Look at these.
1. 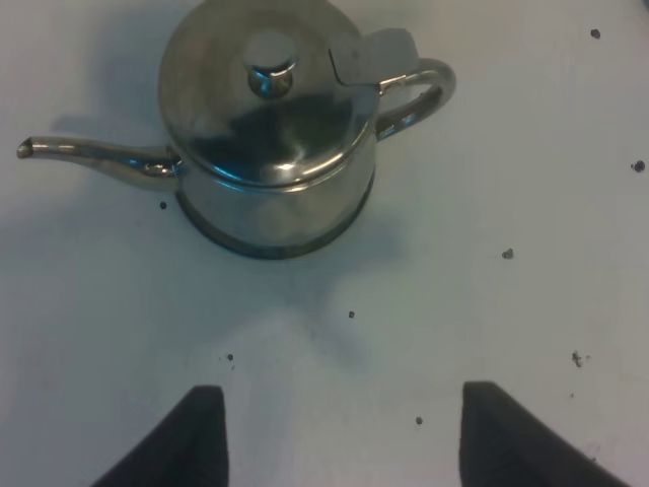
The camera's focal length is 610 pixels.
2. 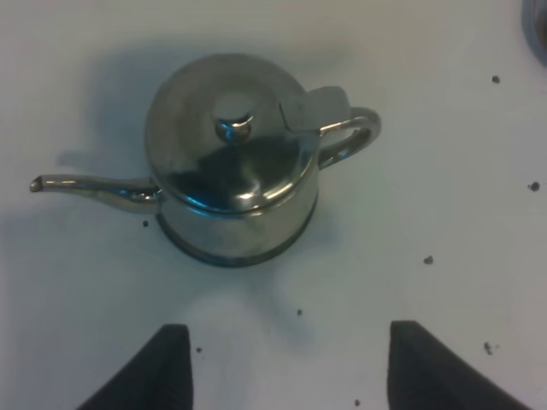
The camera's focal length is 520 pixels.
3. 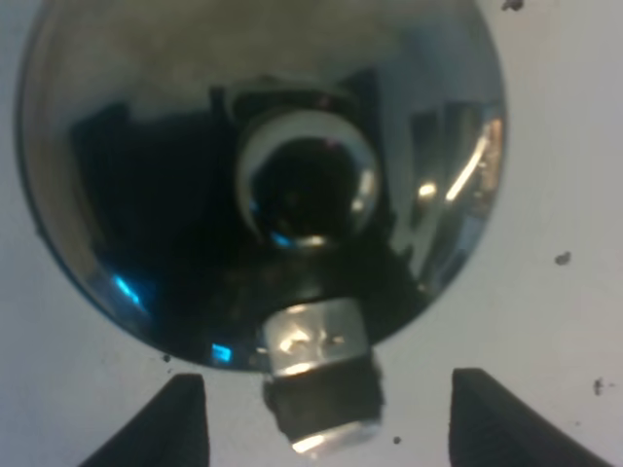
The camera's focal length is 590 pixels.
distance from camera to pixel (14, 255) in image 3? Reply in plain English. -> Roughly 19.3 cm from the viewpoint.
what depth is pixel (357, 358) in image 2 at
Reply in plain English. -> It's roughly 29.0 cm from the lens.
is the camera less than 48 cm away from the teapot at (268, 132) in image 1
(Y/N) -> Y
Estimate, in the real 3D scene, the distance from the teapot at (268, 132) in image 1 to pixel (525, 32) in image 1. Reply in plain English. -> The distance is about 18.6 cm.
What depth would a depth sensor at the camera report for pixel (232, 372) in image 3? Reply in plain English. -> I'd say 20.6 cm.
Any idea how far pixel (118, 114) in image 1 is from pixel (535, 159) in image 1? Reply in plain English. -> Approximately 20.9 cm.
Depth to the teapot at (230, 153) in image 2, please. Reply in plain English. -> Maybe 21.4 cm.
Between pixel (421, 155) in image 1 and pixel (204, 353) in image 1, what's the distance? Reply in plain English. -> My estimate is 14.2 cm.
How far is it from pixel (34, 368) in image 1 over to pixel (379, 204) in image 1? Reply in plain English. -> My estimate is 17.6 cm.
